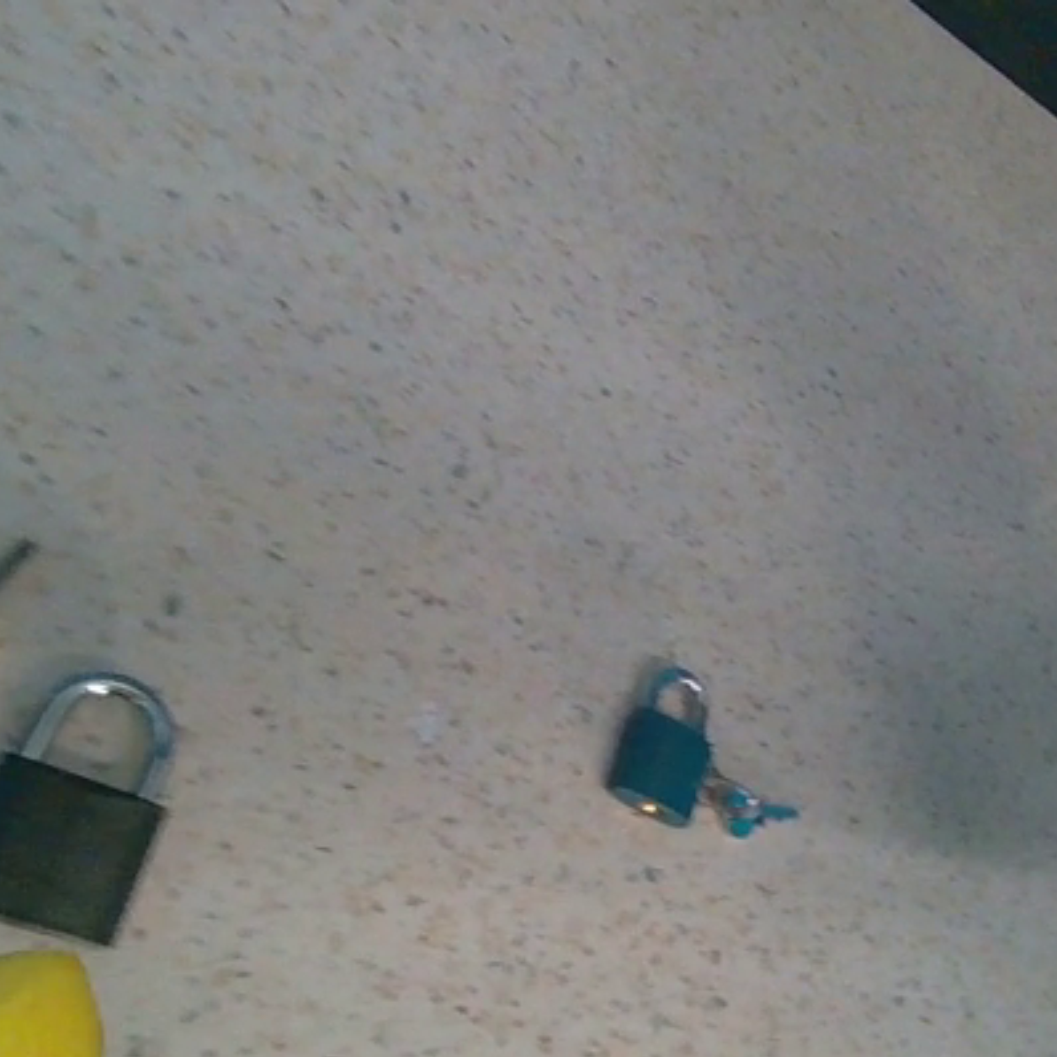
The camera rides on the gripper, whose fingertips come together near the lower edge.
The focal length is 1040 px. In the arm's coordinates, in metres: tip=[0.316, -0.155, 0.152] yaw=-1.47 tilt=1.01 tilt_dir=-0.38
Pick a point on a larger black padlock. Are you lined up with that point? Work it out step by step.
Larger black padlock: at (54, 843)
Going straight down, the gripper lands at: (182, 1026)
Gap right in the picture ≈ -0.031 m
Gap up in the picture ≈ 0.030 m
Picture right, in the arm's axes = (cos(yaw), sin(yaw)) = (cos(-1.47), sin(-1.47)) = (0.101, -0.995)
Picture up, in the arm's axes = (-sin(yaw), cos(yaw)) = (0.995, 0.101)
Move = gap right × picture right + gap up × picture up = -0.031 × (0.101, -0.995) + 0.030 × (0.995, 0.101) = (0.027, 0.034) m
Target = tip + move = (0.316, -0.155) + (0.027, 0.034) = (0.343, -0.121) m
Length of the move = √(0.027² + 0.034²) = 0.043 m
Lined up (within 0.02 m)? 0.043 ≥ 0.02, so no
